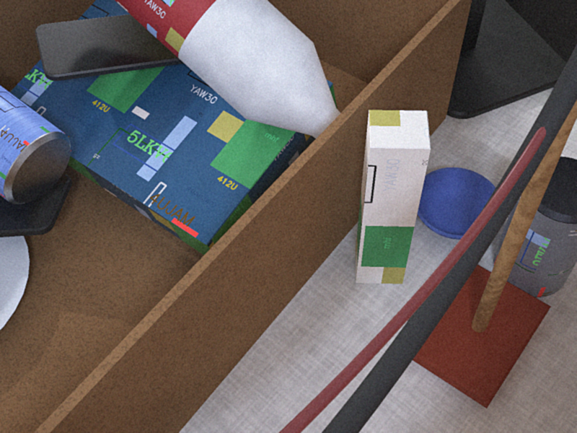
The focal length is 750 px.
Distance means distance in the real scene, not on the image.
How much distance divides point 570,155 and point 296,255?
325mm

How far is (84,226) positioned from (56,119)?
0.352 feet

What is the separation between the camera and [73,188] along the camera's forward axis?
738 mm

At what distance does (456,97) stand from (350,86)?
4.45 inches

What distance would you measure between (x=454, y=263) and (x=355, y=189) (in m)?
0.314

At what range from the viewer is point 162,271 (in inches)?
26.77

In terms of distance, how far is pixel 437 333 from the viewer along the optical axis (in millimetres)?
626

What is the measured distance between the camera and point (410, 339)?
36.2 centimetres

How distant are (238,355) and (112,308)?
0.125 meters

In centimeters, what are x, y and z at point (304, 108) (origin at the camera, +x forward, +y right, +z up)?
(62.6, 1.4, 9.1)

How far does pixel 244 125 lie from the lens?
2.242 ft

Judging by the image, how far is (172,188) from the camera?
667 mm

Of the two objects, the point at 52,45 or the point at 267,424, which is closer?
the point at 267,424

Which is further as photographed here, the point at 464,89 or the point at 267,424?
the point at 464,89

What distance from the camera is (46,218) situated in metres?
0.640

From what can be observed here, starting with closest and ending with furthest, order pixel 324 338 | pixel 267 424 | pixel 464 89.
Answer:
pixel 267 424 < pixel 324 338 < pixel 464 89

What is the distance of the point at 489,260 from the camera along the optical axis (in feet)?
2.242

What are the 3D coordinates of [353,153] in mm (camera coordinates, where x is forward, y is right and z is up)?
(608, 53, 51)

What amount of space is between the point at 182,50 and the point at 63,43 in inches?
5.46

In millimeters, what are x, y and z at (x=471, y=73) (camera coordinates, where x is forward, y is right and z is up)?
(810, 199, 155)

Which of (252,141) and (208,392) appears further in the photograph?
(252,141)

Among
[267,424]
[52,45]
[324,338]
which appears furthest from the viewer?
[52,45]

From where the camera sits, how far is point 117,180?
2.229 feet
